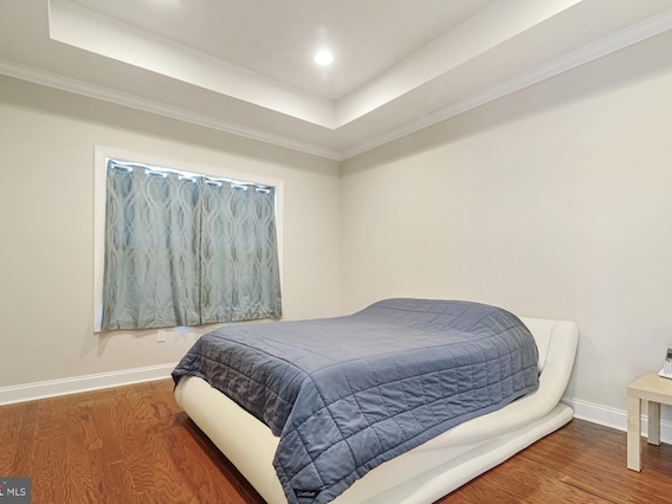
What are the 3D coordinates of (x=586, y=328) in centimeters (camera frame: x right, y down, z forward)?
(173, 53, 247)

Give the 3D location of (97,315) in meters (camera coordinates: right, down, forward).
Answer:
(-2.04, 0.54, 2.94)

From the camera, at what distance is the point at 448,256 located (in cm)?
335

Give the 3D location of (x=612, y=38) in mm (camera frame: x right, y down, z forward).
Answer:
(1821, -1410, 2361)

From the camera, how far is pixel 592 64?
8.17ft

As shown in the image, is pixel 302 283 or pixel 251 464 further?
pixel 302 283

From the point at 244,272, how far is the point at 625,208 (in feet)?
10.7

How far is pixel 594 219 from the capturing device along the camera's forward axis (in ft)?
8.08

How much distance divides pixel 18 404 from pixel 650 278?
14.5 ft

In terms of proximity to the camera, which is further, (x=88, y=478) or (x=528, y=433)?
(x=528, y=433)

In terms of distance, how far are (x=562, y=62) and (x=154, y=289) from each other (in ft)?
12.5

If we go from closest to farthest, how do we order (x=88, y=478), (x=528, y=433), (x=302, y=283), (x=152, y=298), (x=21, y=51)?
1. (x=88, y=478)
2. (x=528, y=433)
3. (x=21, y=51)
4. (x=152, y=298)
5. (x=302, y=283)

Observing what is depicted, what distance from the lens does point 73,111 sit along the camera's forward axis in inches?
114

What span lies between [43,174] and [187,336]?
1.83 metres

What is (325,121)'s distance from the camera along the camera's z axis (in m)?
3.80

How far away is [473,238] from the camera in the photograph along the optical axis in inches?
124

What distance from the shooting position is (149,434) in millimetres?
2103

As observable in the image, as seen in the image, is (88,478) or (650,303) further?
(650,303)

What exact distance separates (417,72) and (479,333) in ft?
7.16

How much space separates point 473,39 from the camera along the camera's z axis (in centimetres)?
257

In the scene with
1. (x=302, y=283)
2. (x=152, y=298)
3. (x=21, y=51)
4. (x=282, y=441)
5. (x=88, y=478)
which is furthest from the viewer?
(x=302, y=283)

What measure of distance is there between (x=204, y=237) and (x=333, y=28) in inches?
86.4

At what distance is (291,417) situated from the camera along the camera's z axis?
130 centimetres
